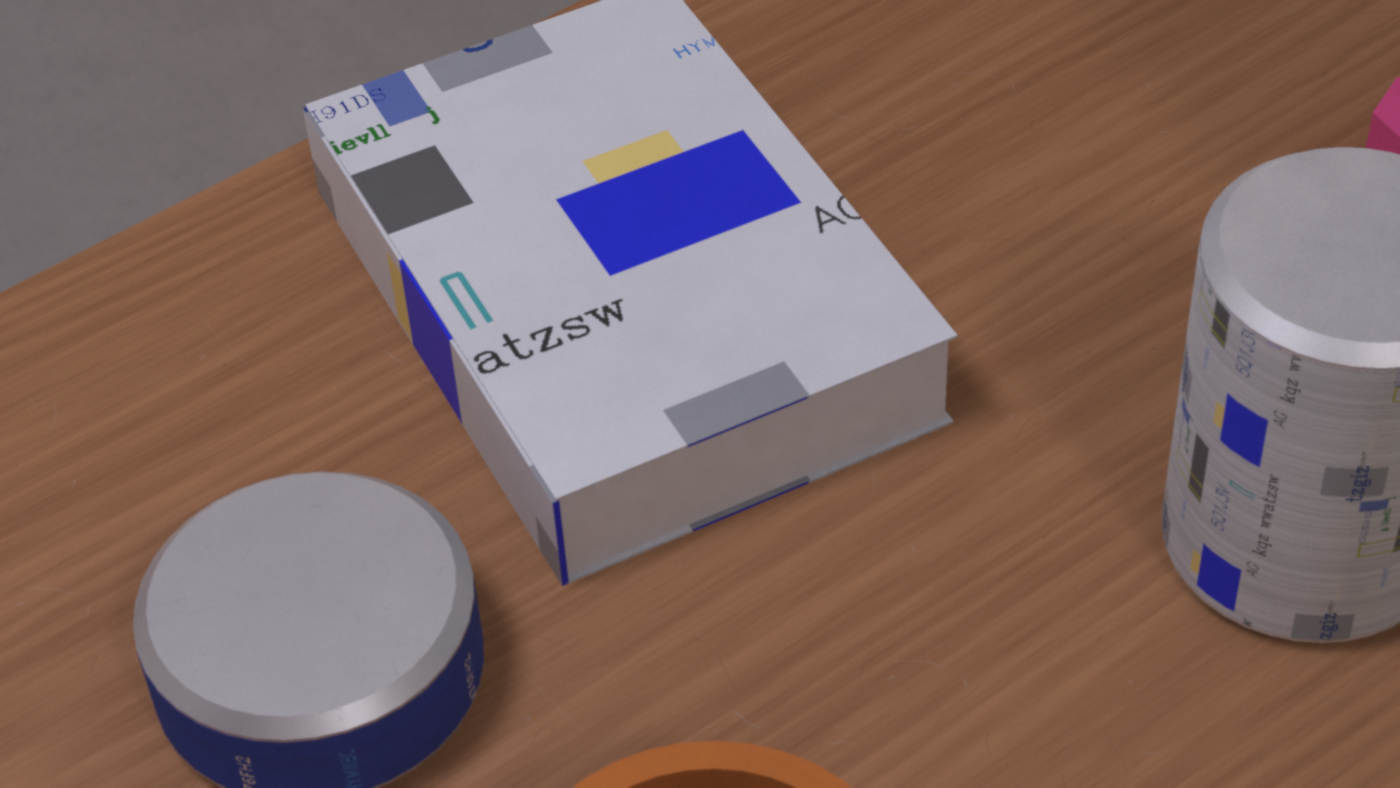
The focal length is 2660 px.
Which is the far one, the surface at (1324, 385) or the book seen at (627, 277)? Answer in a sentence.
The book seen at (627, 277) is further.
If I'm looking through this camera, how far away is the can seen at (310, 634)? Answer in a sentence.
The camera is 65.3 centimeters from the can seen at (310, 634).
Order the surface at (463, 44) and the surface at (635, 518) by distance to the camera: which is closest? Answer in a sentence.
The surface at (635, 518) is the nearer one.
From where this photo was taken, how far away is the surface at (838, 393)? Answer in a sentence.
It's 70.9 centimeters away.
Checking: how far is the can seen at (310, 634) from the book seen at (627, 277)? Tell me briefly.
14.3 centimeters or so.
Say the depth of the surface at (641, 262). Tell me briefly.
73.6 centimeters or so.
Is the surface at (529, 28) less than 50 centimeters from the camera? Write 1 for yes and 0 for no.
0
